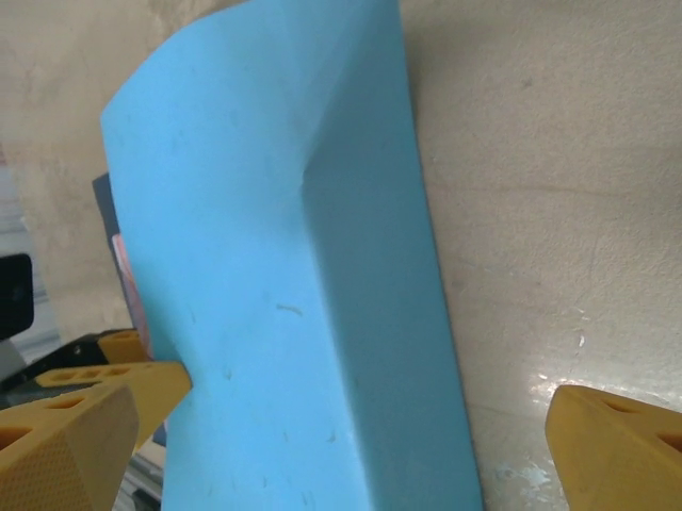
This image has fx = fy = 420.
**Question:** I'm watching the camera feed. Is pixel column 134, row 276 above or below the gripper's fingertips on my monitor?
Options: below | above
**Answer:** above

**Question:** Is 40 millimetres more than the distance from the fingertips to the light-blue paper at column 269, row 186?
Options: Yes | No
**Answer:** No

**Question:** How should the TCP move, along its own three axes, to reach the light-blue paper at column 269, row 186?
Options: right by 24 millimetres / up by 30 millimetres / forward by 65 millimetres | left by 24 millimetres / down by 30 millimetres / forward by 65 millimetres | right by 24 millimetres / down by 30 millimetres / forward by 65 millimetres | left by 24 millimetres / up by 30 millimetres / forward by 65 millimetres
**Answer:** left by 24 millimetres / up by 30 millimetres / forward by 65 millimetres

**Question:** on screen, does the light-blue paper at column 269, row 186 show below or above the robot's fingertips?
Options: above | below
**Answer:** above

